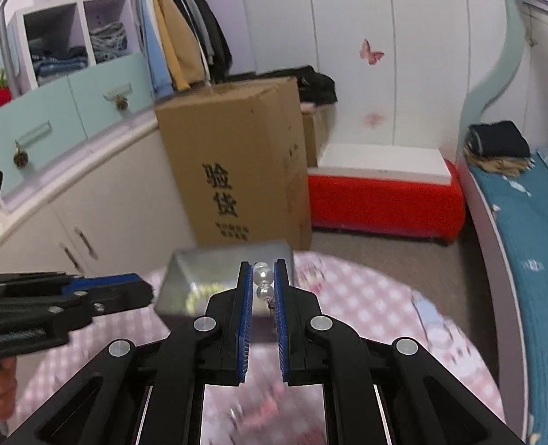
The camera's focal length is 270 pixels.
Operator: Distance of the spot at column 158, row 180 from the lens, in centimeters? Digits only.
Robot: 97.7
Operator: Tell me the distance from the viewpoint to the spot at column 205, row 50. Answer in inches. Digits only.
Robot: 42.5
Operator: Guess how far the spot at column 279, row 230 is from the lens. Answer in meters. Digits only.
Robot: 1.016
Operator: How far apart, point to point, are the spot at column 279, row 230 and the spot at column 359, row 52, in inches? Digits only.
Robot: 37.6
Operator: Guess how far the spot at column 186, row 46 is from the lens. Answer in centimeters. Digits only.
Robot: 93.2
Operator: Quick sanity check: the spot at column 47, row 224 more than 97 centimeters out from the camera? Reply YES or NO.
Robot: NO
